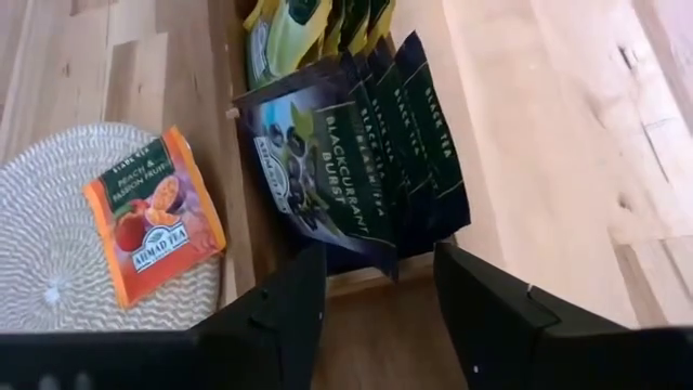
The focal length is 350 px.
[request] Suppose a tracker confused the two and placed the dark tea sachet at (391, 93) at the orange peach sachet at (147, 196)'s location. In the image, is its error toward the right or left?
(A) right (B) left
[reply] B
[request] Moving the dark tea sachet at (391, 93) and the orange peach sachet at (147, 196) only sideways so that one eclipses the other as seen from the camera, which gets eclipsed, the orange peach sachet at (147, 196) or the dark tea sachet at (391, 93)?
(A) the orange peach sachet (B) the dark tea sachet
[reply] A
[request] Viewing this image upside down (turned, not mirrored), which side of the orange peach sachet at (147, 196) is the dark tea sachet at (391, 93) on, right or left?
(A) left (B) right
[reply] A
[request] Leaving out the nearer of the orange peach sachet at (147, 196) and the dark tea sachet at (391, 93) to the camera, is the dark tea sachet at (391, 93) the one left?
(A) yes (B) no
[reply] B
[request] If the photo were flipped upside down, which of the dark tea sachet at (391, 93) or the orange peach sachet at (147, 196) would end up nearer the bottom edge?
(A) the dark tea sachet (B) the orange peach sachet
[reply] A
